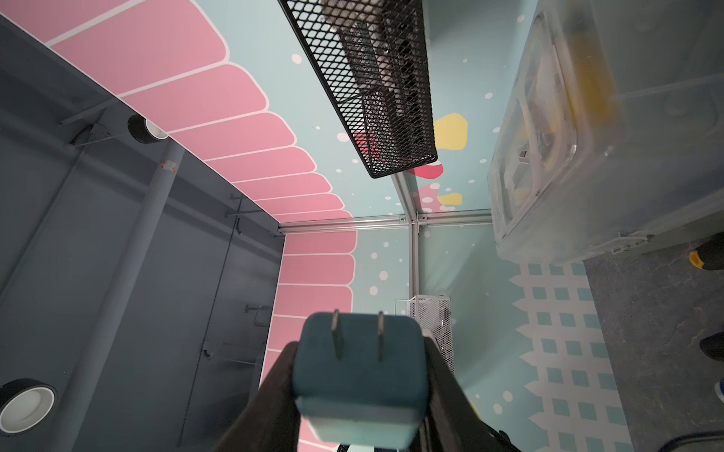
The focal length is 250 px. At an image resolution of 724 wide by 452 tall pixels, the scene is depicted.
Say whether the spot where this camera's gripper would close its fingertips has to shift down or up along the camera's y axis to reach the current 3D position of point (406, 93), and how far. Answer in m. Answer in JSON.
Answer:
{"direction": "up", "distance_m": 0.154}

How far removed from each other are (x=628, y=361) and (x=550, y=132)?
0.53 metres

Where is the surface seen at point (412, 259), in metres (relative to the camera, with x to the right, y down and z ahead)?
(0.182, 0.120, 0.811)

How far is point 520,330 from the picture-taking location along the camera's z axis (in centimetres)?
67.5

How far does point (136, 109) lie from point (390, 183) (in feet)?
1.97

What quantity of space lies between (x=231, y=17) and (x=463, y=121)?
0.41 metres

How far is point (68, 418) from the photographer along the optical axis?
1.26m

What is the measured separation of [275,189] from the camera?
31.33 inches

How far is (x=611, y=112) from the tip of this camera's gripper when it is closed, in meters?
0.23

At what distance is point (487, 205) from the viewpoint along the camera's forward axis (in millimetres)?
767

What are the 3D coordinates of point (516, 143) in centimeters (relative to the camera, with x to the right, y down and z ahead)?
(22.0, -9.7, 34.8)

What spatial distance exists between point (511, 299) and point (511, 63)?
577 millimetres

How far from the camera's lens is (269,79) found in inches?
17.40

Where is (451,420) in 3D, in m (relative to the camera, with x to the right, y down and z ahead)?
(0.023, 0.046, 0.062)

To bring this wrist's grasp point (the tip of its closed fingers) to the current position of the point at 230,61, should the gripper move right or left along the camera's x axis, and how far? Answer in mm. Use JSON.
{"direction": "left", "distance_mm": 208}

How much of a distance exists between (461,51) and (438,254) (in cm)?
57.1

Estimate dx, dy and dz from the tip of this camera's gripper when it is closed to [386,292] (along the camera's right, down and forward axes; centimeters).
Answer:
(9.8, 17.2, 73.0)

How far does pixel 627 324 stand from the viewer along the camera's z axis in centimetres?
47.8

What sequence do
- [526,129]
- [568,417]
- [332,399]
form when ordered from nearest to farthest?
[332,399], [526,129], [568,417]

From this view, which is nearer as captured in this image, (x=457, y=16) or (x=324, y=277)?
(x=457, y=16)

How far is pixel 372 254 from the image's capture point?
2.917 feet

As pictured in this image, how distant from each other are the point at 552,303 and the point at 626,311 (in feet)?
0.66

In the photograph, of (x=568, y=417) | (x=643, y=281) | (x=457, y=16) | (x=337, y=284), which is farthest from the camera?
(x=337, y=284)

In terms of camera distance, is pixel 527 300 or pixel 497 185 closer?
pixel 497 185

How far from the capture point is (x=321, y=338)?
0.08m

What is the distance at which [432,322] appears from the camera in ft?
2.01

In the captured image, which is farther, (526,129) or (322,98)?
(322,98)
